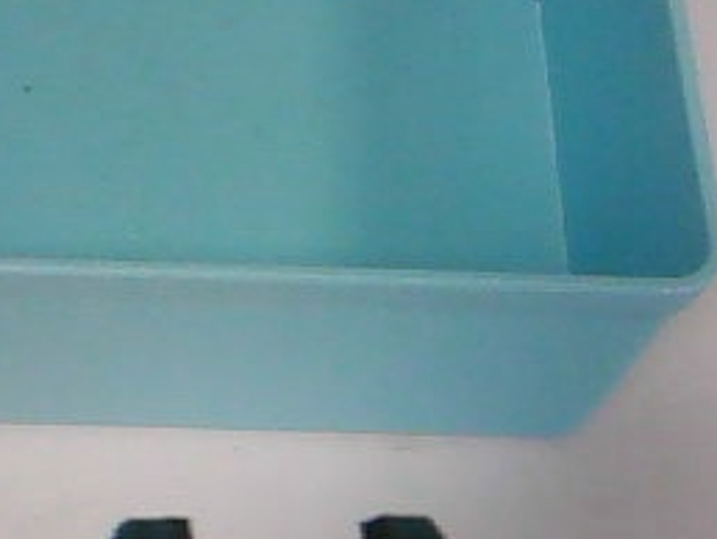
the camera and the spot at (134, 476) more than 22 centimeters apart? Yep.
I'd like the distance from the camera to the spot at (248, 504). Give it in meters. Around 0.38 meters.
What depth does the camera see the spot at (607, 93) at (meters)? Around 0.40 meters.
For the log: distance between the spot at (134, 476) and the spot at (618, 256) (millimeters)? Around 148 millimeters.
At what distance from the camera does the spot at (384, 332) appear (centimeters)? Around 33 centimeters.
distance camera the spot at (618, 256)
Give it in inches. Around 15 inches.
